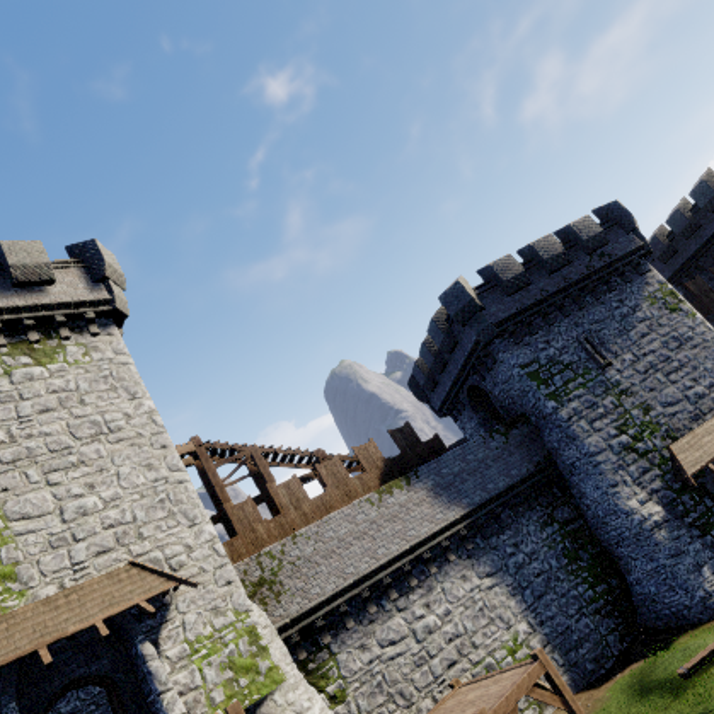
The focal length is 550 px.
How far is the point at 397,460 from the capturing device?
2376 centimetres

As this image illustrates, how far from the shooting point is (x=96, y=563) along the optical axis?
1462 cm

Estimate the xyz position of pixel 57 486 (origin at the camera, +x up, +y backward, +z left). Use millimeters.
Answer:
(-3811, -15389, 8768)

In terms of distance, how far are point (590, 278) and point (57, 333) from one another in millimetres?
23964

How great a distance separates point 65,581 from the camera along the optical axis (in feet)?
45.8

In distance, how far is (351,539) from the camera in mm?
20483

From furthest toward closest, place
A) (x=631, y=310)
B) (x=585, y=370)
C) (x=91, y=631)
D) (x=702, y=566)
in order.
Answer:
(x=631, y=310)
(x=585, y=370)
(x=702, y=566)
(x=91, y=631)

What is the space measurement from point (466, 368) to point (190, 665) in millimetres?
19613

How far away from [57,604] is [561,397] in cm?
2094

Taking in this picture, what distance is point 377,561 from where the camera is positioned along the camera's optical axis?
20.3 metres

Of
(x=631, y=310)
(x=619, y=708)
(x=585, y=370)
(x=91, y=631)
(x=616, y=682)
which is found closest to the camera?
(x=91, y=631)

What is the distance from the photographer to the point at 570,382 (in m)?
25.4

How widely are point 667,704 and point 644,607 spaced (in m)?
6.05

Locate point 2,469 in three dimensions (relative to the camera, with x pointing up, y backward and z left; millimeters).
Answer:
(-3226, -14943, 10088)

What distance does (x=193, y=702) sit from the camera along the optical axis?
44.9 feet

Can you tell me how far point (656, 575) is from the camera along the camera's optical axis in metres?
21.8

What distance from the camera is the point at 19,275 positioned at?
18340 mm

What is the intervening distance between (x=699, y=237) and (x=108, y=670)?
131 feet

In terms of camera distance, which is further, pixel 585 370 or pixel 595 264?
pixel 595 264

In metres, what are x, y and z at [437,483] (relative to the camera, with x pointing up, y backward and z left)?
(-5.38, -22.95, -3.34)

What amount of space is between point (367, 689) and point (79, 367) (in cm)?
1477

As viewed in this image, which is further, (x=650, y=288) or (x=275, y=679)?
(x=650, y=288)

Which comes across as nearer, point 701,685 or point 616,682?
point 701,685
